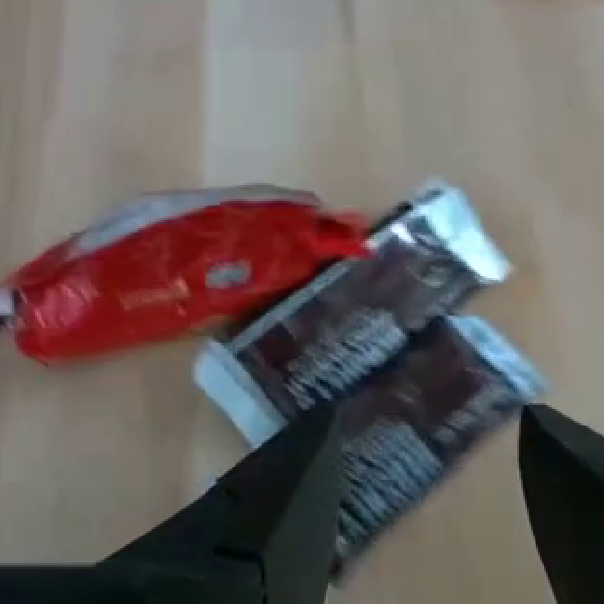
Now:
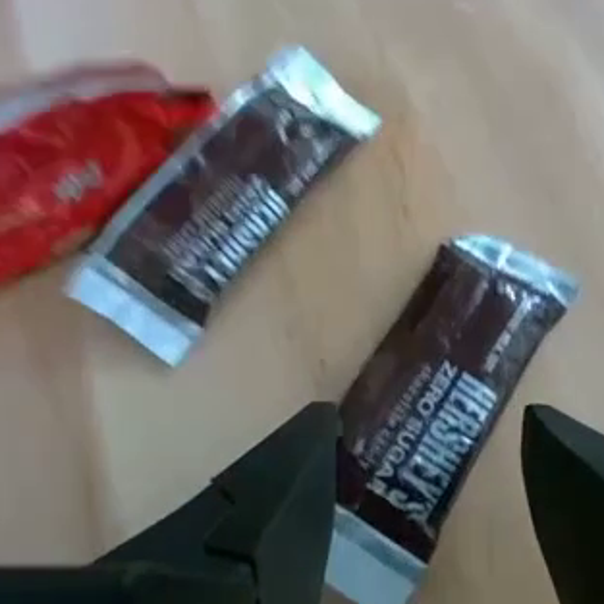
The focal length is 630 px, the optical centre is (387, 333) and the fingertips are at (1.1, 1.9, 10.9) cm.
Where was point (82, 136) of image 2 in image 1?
[239, 235]
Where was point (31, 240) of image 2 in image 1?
[174, 316]
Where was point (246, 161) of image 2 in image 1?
[378, 293]
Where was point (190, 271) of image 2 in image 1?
[304, 386]
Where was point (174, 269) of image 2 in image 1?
[291, 382]
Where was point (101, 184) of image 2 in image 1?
[246, 280]
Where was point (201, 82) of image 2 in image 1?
[354, 209]
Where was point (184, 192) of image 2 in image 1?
[316, 314]
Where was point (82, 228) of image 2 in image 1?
[219, 315]
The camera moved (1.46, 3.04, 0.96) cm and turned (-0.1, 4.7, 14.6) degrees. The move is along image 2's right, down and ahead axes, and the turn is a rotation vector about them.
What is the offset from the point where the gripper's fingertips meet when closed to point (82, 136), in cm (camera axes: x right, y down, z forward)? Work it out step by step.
Same point in image 1: (239, 235)
Lens distortion: small
Corrected for the turn = (239, 235) rotated by (0.1, -4.7, -14.6) degrees = (163, 280)
Disparity in y = 280 - 136 = 144 px
Pixels from centre = 280 - 333 = -53 px
Depth = (focal length × move down - pixels from centre × move ahead) / disparity = (630 × 3.04 - (-53) × 0.96) / 144 = (1915.2 - (-50.88)) / 144 = 1966.08 / 144 = 13.7 cm
Right of the camera = (x - centre x) × depth / focal length = (82 - 387) × 13.7 / 630 = -6.6 cm
Down from the camera = (y - centre y) × depth / focal length = (136 - 333) × 13.7 / 630 = -4.3 cm
Offset = (right, down, depth) - fingertips = (-6.6, -4.3, 13.7) - (1.1, 1.9, 10.9) = (-7.7, -6.2, 2.8) cm
Would closing now pinch that exact spot? no
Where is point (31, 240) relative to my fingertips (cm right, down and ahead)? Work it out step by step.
Same point in image 1: (174, 316)
Lens distortion: small
Corrected for the turn = (174, 316) rotated by (0.1, -4.7, -14.6) degrees = (118, 377)
Disparity in y = 377 - 240 = 137 px
Pixels from centre = 377 - 333 = 44 px
Depth = (focal length × move down - pixels from centre × move ahead) / disparity = (630 × 3.04 - 44 × 0.96) / 137 = (1915.2 - 42.24) / 137 = 1872.96 / 137 = 13.7 cm
Right of the camera = (x - centre x) × depth / focal length = (31 - 387) × 13.7 / 630 = -7.7 cm
Down from the camera = (y - centre y) × depth / focal length = (240 - 333) × 13.7 / 630 = -2.0 cm
Offset = (right, down, depth) - fingertips = (-7.7, -2.0, 13.7) - (1.1, 1.9, 10.9) = (-8.8, -3.9, 2.8) cm
Would closing now pinch that exact spot? no
